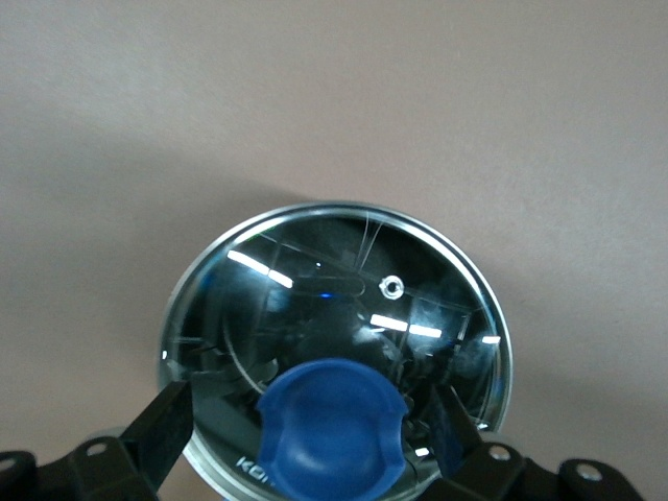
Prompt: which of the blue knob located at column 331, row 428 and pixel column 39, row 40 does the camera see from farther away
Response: Pixel column 39, row 40

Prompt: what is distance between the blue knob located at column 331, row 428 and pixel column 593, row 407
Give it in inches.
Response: ~9.4 inches

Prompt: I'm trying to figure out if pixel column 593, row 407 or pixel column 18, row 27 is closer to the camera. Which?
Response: Pixel column 18, row 27

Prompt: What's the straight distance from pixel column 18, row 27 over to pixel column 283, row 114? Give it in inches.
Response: ~6.8 inches

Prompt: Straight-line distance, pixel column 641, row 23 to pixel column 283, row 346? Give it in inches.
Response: ~11.5 inches

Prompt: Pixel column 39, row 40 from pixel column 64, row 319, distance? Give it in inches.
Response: ~7.2 inches

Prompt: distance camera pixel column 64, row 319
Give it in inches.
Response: ~11.0 inches

